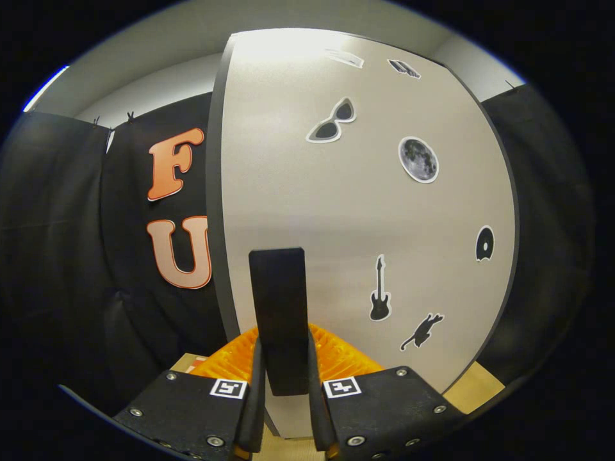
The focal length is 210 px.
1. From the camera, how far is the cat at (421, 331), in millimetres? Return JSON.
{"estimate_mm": 165}
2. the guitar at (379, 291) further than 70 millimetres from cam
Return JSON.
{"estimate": true}
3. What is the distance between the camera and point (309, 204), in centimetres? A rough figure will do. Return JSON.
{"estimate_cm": 15}
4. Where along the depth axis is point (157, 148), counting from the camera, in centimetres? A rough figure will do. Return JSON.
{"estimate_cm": 64}
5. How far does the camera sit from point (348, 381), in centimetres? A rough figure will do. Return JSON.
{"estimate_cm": 6}
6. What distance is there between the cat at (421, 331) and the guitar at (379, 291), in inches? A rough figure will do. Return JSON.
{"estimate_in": 3}
